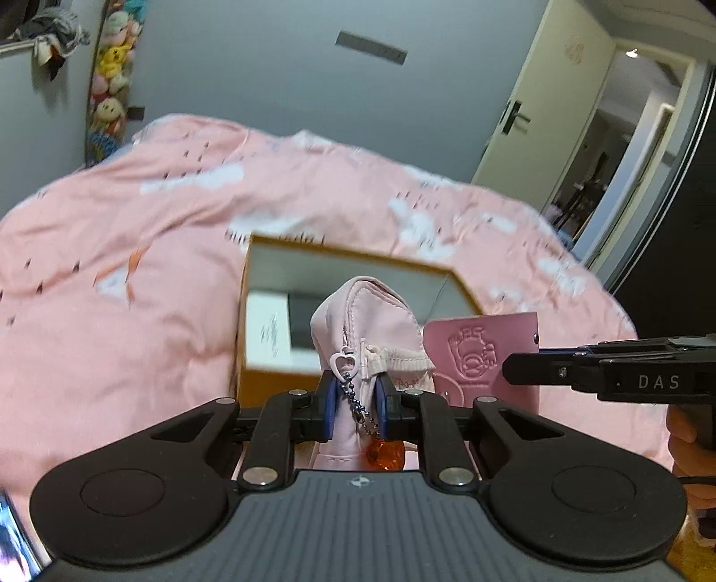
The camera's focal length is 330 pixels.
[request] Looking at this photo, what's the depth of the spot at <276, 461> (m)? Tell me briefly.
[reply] Depth: 0.065 meters.
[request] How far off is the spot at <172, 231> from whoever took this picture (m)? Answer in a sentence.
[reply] That's 0.428 meters.
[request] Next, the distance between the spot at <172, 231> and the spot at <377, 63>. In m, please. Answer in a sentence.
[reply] It comes to 1.785 meters.
